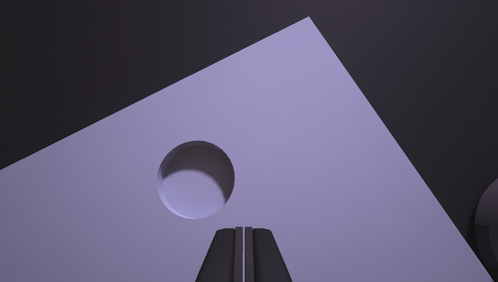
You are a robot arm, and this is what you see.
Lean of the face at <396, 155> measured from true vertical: 90 degrees
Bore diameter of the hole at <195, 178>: 0.04 m
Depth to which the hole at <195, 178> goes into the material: 0.01 m
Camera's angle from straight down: 14 degrees
